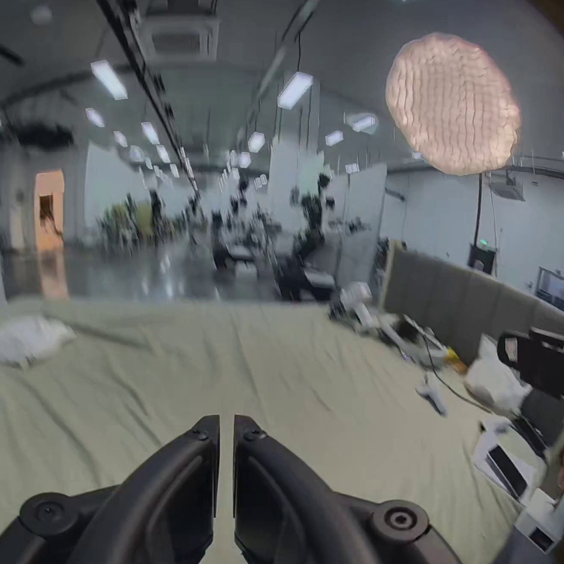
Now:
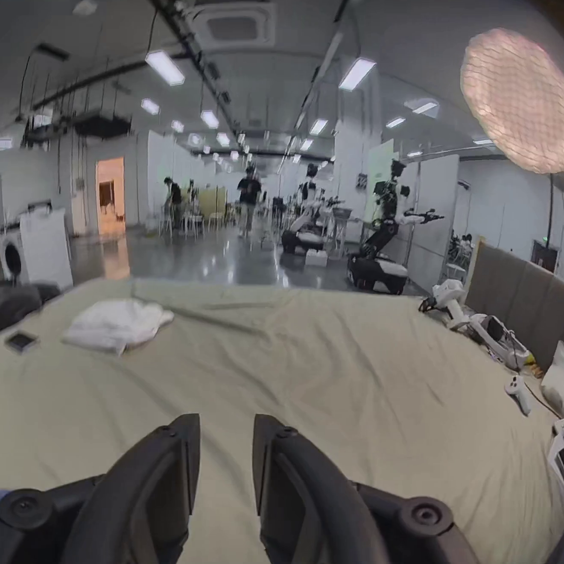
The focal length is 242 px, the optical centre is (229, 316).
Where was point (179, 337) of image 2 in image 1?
[74, 352]
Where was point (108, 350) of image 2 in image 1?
[16, 365]
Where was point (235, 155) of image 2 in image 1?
[174, 169]
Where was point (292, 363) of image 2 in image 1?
[170, 374]
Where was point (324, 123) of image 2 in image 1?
[262, 138]
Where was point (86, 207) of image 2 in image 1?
[25, 221]
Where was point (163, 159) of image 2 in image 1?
[101, 173]
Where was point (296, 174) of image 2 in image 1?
[232, 189]
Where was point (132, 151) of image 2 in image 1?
[72, 164]
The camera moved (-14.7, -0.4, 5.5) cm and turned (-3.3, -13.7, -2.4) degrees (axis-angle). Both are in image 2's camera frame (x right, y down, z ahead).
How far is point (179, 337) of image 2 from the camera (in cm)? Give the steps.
Same point in image 1: (74, 352)
Lens distortion: too large to triangulate
Depth ≈ 59.4 cm
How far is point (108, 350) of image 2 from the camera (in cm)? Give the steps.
Same point in image 1: (16, 365)
Lens distortion: too large to triangulate
Depth ≈ 52.8 cm
